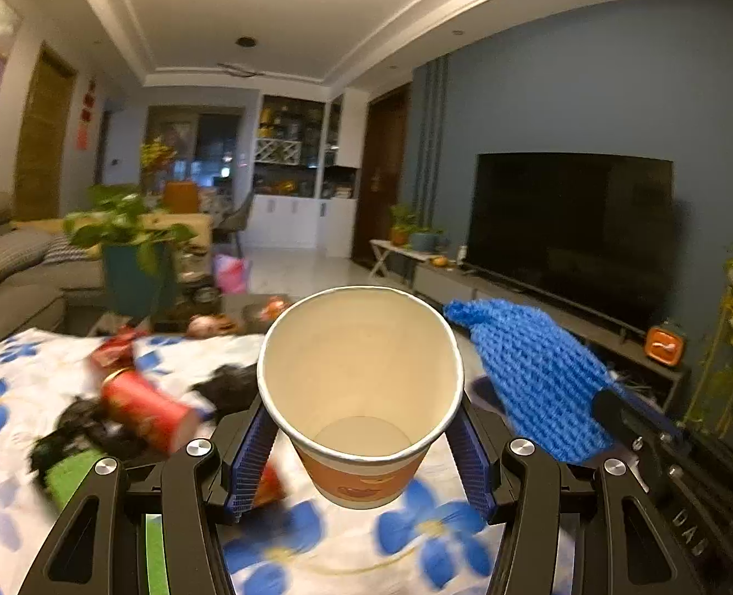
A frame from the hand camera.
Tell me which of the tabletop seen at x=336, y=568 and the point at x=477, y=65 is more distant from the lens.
The point at x=477, y=65.
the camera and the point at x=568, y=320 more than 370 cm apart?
No.
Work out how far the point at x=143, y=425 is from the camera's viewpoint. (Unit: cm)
Approximately 22.3 cm.
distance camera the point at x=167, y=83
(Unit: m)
Approximately 3.410 m.
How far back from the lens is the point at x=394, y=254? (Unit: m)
Approximately 3.440 m.
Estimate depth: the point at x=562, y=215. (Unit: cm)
Approximately 159.3 cm.
